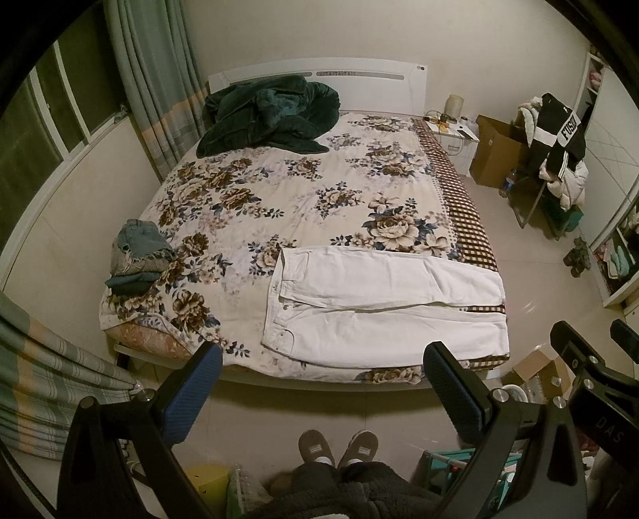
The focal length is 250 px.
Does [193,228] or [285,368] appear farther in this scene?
[193,228]

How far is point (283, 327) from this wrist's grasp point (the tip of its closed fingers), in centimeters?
62.1

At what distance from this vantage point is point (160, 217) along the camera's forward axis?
99.8 centimetres

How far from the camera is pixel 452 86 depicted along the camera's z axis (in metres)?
1.388

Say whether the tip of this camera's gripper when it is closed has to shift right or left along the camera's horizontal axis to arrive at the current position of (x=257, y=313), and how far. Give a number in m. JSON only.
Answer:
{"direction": "left", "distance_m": 0.207}

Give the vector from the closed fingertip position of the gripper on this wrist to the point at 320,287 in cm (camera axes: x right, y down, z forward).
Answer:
(-0.6, 2.0, 64.9)

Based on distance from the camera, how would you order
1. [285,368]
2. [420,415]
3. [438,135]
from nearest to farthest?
[285,368], [420,415], [438,135]

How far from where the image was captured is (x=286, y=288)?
2.555 feet

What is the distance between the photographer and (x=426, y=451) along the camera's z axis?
2.702ft

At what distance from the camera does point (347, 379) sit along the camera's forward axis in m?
0.673

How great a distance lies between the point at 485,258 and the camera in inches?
31.65

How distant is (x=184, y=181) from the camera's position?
1144mm

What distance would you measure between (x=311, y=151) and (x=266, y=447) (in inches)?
59.12

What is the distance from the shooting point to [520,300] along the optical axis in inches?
49.06

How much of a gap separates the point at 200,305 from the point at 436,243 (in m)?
0.878

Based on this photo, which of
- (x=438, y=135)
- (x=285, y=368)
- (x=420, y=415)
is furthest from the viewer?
(x=438, y=135)

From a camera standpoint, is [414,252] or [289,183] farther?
[289,183]

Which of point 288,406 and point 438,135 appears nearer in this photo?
point 288,406

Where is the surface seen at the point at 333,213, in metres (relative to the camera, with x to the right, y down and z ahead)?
(0.043, -0.224, 0.948)

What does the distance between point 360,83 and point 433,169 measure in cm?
99.0

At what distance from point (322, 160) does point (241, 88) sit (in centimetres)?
92.6

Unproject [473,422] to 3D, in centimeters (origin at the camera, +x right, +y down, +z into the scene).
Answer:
(5.4, 5.4, 6.2)

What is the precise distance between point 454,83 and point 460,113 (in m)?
0.310

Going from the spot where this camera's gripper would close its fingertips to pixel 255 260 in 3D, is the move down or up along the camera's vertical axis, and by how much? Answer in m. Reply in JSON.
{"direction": "up", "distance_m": 0.070}

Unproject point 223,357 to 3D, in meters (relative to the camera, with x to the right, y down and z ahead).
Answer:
(-0.304, 0.267, 0.678)

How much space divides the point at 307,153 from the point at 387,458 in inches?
61.97

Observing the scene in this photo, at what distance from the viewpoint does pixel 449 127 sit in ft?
5.050
